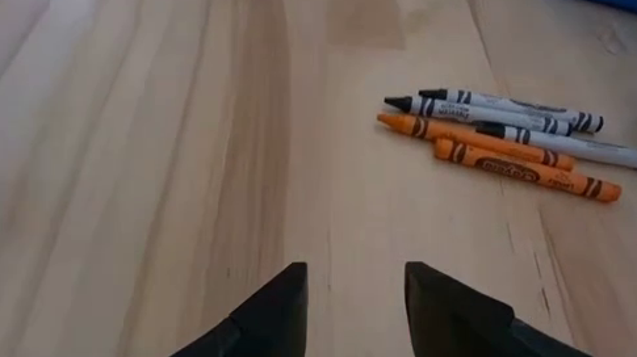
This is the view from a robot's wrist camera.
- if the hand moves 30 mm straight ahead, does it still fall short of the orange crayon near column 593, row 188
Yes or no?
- Yes.
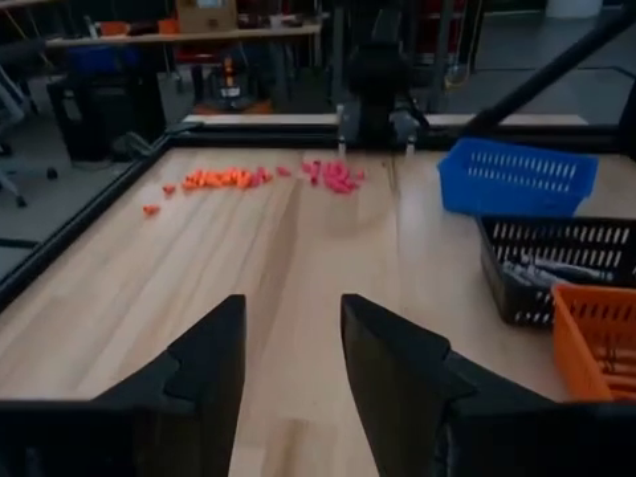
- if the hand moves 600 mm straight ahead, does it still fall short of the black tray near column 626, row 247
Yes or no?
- No.
